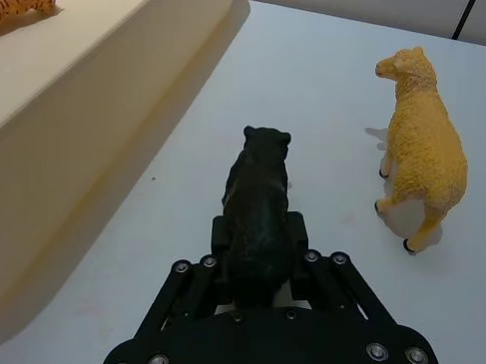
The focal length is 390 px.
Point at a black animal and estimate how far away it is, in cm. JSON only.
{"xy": [254, 198], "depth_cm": 15.3}
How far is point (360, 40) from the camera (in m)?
0.321
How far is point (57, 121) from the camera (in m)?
0.146
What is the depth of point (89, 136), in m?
0.174
